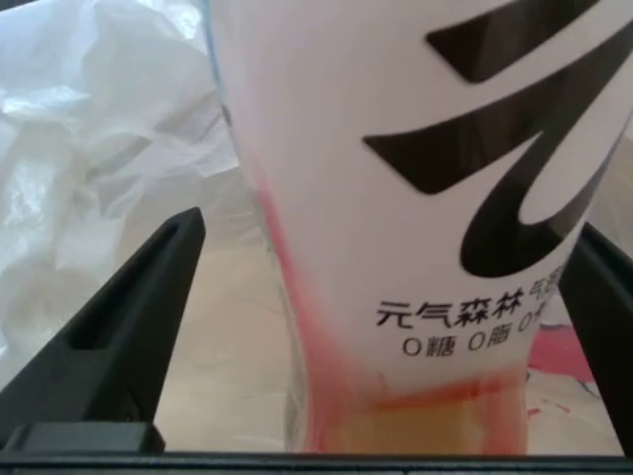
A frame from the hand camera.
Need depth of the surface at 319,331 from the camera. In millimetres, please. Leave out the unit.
70
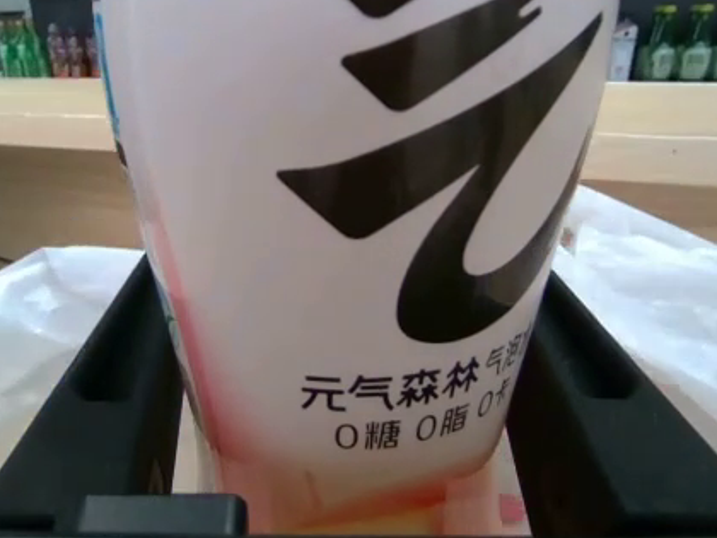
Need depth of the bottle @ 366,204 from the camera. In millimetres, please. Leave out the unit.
58
